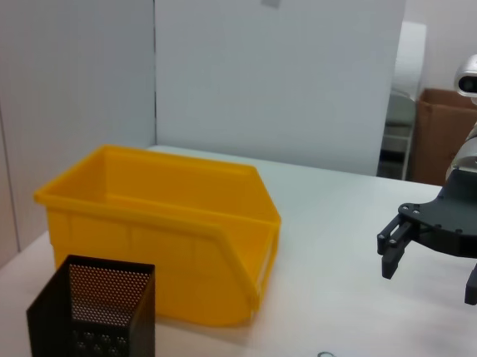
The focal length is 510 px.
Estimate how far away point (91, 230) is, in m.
0.480
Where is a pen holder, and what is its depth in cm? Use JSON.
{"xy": [94, 307], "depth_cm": 41.6}
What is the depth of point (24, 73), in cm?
57.3
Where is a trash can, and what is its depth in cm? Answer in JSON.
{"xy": [161, 240], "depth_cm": 46.1}
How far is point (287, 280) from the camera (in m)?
0.570
